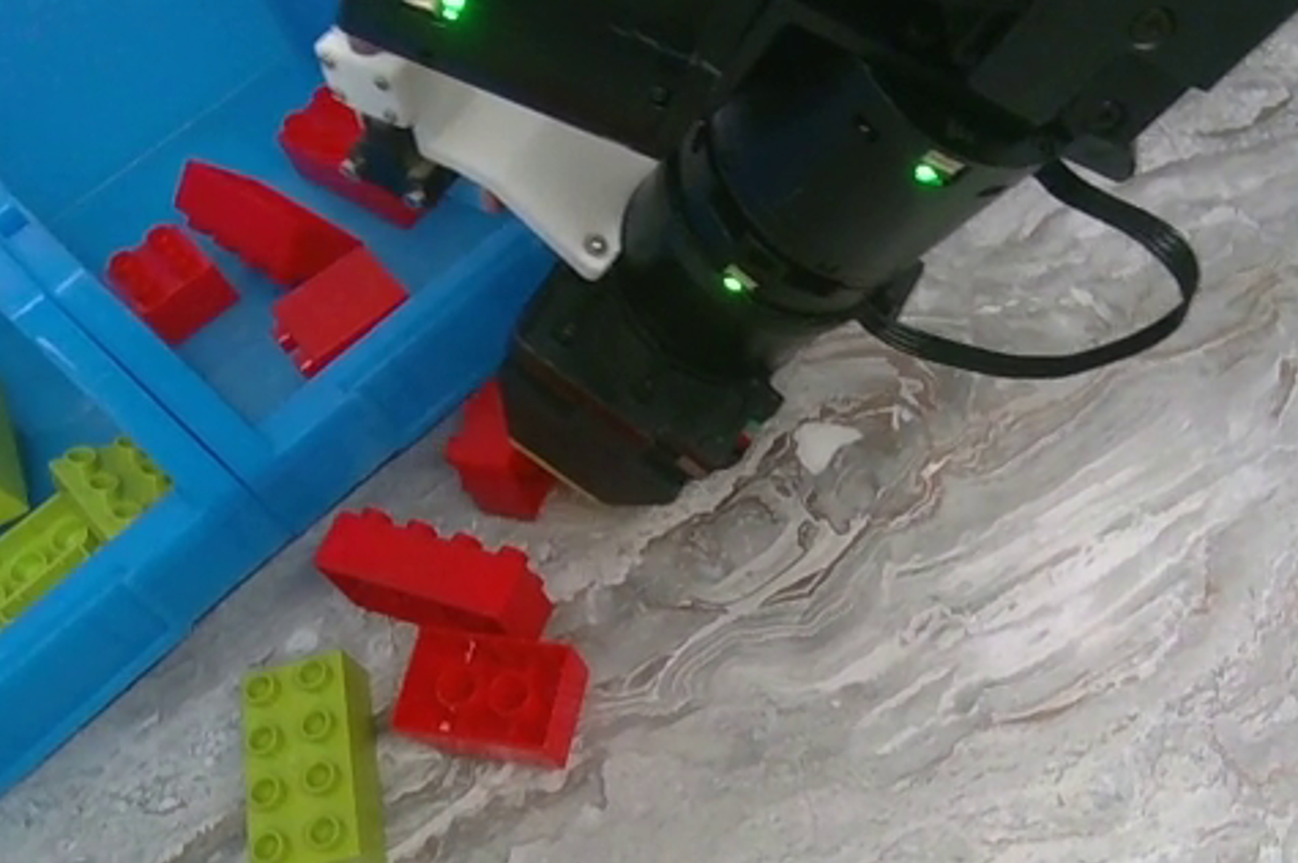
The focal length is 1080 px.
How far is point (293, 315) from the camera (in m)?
0.356
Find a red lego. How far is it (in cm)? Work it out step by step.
Location: (170, 279)
Edges: (138, 246), (204, 323)
Apparent size = sqrt((204 - 138)^2 + (323 - 246)^2) = 101 px
True size ≈ 3.8 cm
Depth = focal length * true size / apparent size = 1080 * 3.8 / 101 = 40.6 cm
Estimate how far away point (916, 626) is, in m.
0.321
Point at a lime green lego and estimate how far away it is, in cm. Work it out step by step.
Location: (315, 817)
Edges: (246, 779), (376, 766)
Apparent size = sqrt((376 - 246)^2 + (779 - 766)^2) = 131 px
True size ≈ 3.5 cm
Depth = focal length * true size / apparent size = 1080 * 3.5 / 131 = 28.9 cm
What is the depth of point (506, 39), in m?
0.174
